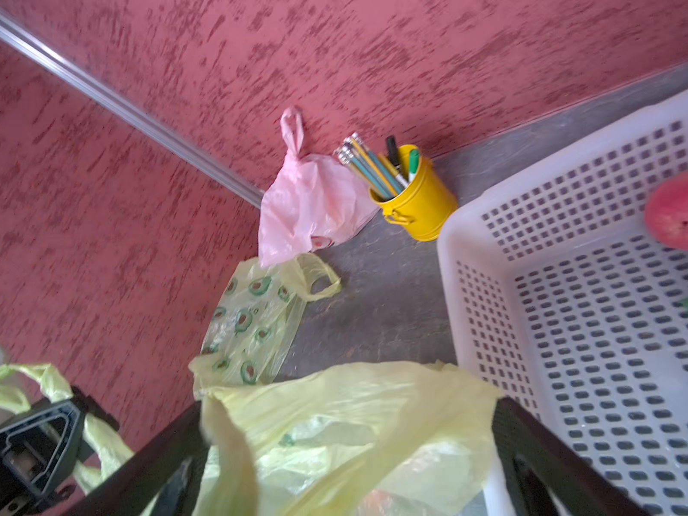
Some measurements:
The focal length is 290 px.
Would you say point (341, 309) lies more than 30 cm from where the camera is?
Yes

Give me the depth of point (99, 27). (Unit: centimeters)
50.1 cm

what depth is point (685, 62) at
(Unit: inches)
12.9 in

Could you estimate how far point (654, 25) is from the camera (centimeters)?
31.3 cm

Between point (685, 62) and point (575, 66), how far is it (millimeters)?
107 mm

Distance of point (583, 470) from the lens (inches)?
2.6 in

